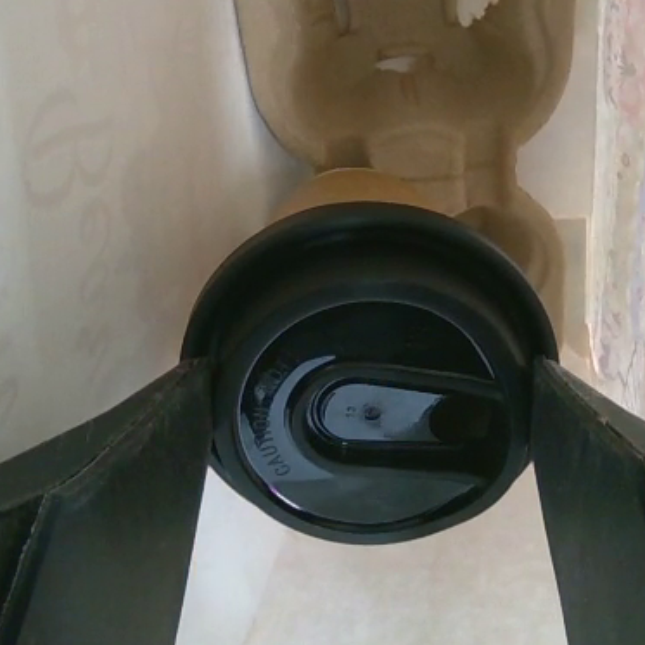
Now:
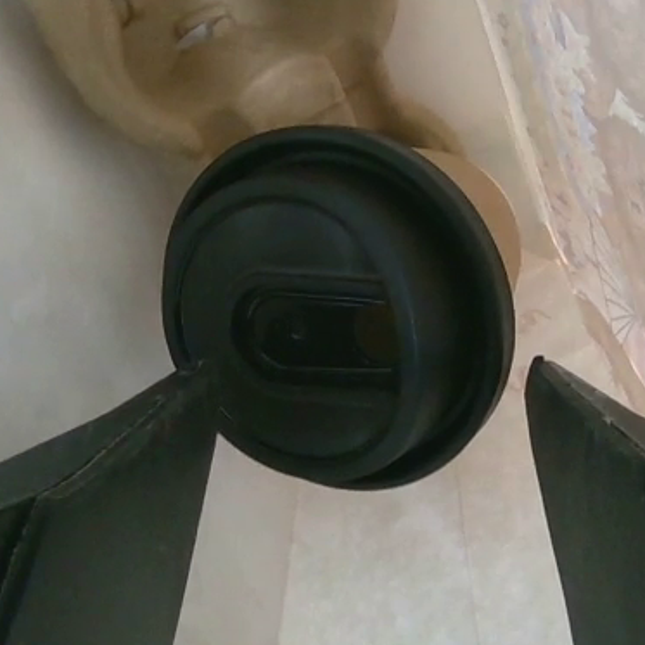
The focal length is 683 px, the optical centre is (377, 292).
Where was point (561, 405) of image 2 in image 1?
on the gripper
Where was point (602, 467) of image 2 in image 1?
on the gripper
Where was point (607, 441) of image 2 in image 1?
on the gripper
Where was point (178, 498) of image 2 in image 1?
on the gripper
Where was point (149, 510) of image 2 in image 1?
on the gripper
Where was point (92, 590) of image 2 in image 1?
on the gripper
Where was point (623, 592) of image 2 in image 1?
on the gripper
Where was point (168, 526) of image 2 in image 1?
on the gripper
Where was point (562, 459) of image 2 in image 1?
on the gripper
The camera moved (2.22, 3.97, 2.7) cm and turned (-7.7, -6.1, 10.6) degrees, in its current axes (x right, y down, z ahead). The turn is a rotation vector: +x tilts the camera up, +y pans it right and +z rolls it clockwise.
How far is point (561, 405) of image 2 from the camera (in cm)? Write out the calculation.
Same point in image 1: it moves with the camera, so can't triangulate
Estimated depth ≈ 12.7 cm
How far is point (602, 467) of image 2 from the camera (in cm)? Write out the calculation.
Same point in image 1: it moves with the camera, so can't triangulate
Estimated depth ≈ 10.3 cm
